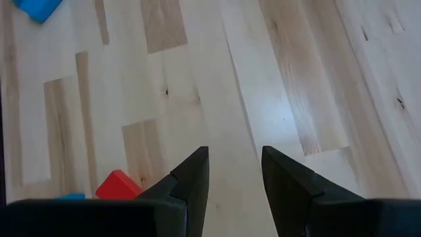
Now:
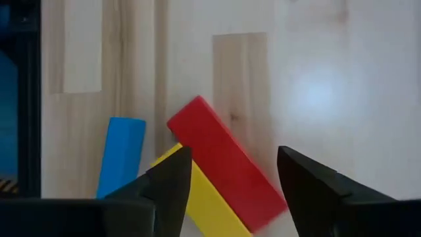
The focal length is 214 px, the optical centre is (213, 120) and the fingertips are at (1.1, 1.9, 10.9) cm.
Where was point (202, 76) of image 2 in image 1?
[119, 155]
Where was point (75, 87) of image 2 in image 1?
[31, 179]
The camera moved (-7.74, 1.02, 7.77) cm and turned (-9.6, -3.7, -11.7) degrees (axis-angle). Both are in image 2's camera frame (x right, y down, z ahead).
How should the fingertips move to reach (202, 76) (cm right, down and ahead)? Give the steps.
Match in image 1: (119, 155)
Lens distortion: small
With the camera's turn undone = (119, 155) rotated by (9.6, 3.7, 11.7) degrees = (134, 101)
Disparity in x = 134 − 202 = -68 px
Pixels from centre = 134 − 213 = -79 px
Depth = (focal length × move right − pixels from centre × move ahead) / disparity = (214 × (-7.74) − (-79) × 7.77) / (-68) = (-1656.36 − (-613.83)) / (-68) = -1042.53 / (-68) = 15.3 cm
Right of the camera = (x − centre x) × depth / focal length = (202 − 213) × 15.3 / 214 = -0.8 cm
Down from the camera = (y − centre y) × depth / focal length = (76 − 120) × 15.3 / 214 = -3.1 cm
From the fingertips = (right, down, depth) − fingertips = (-0.8, -3.1, 15.3) − (1.1, 1.9, 10.9) = (-1.9, -5.0, 4.4) cm
Between the fingers? no
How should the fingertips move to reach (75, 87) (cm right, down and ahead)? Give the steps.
Match in image 1: (31, 179)
Lens distortion: small, but the point shifts too little to triangulate reliably
Depth by eye ≈ 16.4 cm
Right of the camera = (x − centre x) × depth / focal length = (75 − 213) × 16.4 / 214 = -10.6 cm
Down from the camera = (y − centre y) × depth / focal length = (87 − 120) × 16.4 / 214 = -2.5 cm
From the fingertips = (right, down, depth) − fingertips = (-10.6, -2.5, 16.4) − (1.1, 1.9, 10.9) = (-11.7, -4.4, 5.5) cm
Between the fingers? no
